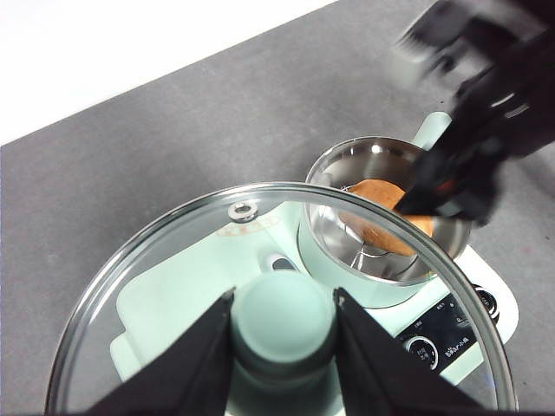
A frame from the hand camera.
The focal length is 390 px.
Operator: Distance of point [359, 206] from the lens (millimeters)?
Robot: 176 millimeters
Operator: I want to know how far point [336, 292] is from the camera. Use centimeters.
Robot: 11.7 centimeters
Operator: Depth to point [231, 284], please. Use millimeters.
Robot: 337 millimeters
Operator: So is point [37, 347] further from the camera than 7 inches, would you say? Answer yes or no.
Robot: yes
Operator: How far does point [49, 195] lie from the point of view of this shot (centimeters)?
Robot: 51.7 centimeters
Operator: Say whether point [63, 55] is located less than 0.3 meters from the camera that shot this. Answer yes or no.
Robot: no
